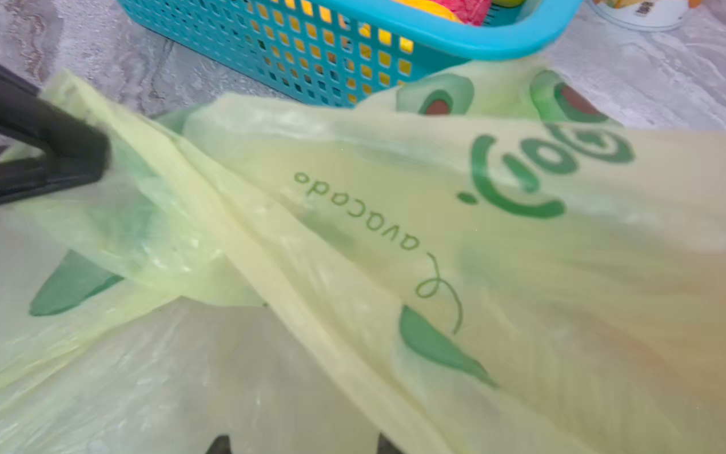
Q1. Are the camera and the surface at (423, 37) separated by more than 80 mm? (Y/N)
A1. Y

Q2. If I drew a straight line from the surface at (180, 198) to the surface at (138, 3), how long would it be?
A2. around 263 mm

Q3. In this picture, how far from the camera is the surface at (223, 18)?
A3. around 239 mm

